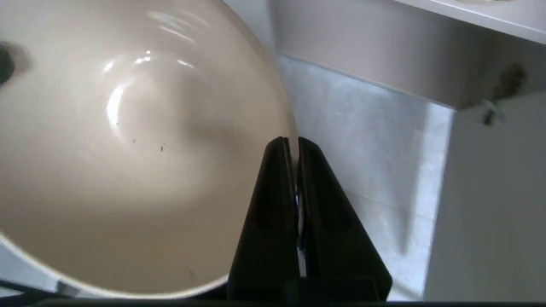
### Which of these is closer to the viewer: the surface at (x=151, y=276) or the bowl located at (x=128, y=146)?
surface at (x=151, y=276)

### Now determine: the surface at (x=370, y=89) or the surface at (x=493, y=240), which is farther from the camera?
surface at (x=370, y=89)

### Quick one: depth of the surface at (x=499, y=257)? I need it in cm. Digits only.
38.7

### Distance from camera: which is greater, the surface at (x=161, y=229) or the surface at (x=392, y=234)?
surface at (x=392, y=234)

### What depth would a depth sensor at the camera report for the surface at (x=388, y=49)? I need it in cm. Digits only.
56.6

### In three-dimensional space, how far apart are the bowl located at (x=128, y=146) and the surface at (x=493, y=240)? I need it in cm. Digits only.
49.0

